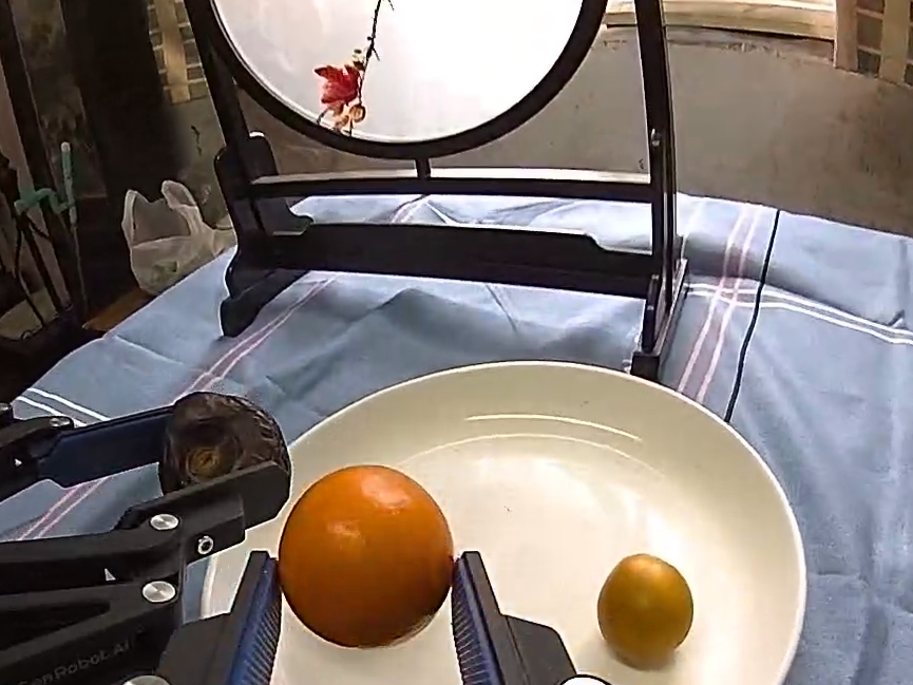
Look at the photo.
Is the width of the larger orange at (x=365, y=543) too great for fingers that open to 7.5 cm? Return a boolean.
false

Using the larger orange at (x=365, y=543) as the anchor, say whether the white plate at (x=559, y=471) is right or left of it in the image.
right

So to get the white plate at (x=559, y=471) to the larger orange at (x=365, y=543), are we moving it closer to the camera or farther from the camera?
closer

